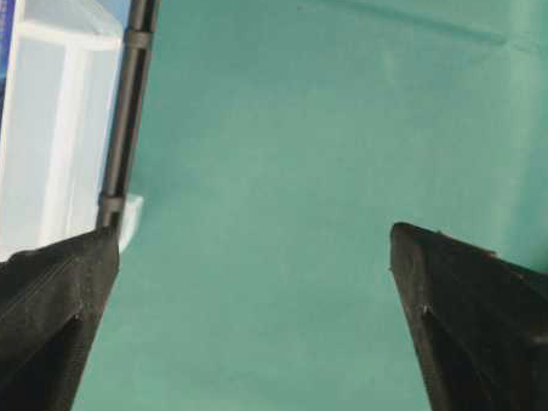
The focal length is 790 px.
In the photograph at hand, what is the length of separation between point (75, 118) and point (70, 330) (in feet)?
0.302

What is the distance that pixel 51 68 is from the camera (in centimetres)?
20.9

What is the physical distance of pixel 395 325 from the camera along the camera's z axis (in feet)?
1.300

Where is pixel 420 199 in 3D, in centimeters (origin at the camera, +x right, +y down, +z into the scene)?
(6.9, -0.3, 37.7)

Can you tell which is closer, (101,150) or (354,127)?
(101,150)

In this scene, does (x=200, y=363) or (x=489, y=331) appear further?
(x=200, y=363)

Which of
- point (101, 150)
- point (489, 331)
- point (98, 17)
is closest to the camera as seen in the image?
point (489, 331)

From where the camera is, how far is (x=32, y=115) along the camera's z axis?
21.2cm

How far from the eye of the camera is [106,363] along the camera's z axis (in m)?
0.418

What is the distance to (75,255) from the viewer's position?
0.134 m

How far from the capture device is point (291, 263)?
392 mm

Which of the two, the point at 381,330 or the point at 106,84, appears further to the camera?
the point at 381,330

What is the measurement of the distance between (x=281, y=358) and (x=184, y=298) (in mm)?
59

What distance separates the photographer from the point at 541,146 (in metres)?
0.365

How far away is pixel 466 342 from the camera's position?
12.3 cm

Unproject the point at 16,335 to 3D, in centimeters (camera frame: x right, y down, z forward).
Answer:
(-3.7, 1.8, 11.1)

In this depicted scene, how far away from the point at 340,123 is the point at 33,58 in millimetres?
188

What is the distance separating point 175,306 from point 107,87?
0.203 metres

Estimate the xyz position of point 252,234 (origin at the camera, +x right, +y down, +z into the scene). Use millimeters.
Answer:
(-11, 14, 390)

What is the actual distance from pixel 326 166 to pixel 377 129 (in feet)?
0.098

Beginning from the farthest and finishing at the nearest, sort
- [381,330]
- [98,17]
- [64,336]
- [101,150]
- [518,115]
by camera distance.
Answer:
[381,330] → [518,115] → [101,150] → [98,17] → [64,336]

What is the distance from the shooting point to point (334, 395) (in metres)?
0.411

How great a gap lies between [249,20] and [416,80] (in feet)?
0.266
